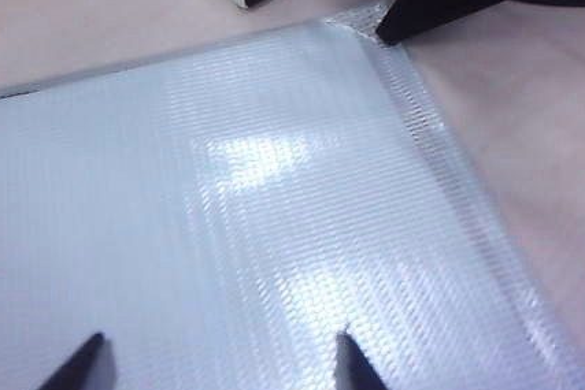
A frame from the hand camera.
Measured at the fingertips, my distance to the bag seen at <176, 201> is 165 mm.
